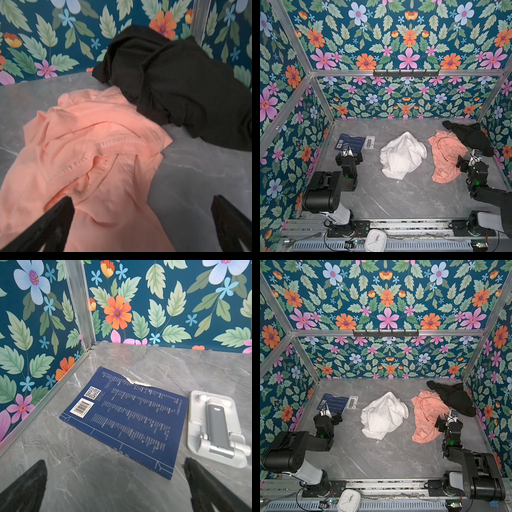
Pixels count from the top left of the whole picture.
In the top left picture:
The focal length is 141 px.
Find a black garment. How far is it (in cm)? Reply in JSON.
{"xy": [181, 87], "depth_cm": 18.2}
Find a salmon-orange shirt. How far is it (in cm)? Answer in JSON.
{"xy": [94, 153], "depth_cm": 19.6}
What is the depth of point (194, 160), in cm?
21.0
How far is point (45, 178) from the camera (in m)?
0.191
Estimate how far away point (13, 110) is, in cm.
32.2
